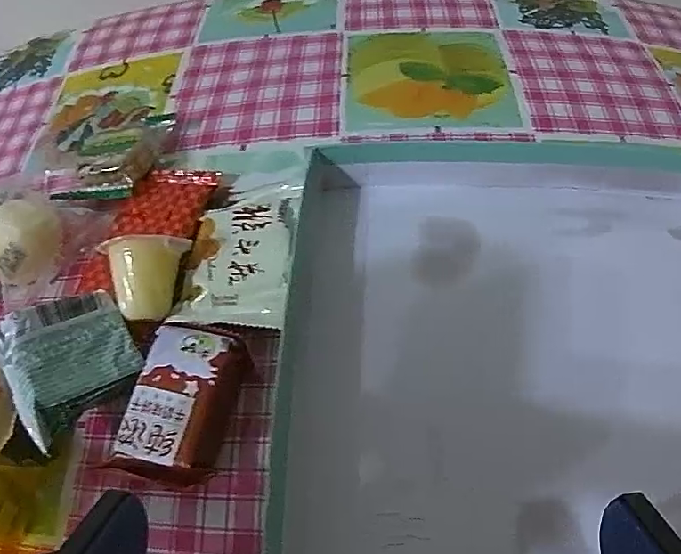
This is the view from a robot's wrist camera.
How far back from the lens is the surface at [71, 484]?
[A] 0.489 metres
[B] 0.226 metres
B
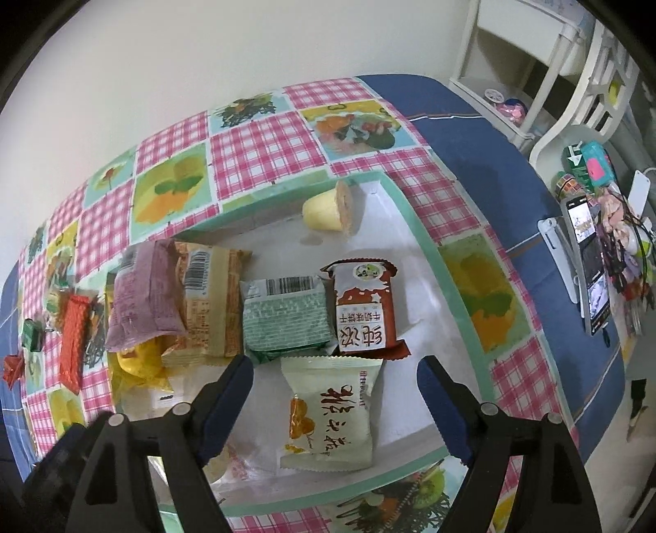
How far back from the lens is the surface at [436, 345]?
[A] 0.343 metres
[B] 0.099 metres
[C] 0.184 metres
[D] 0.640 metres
C
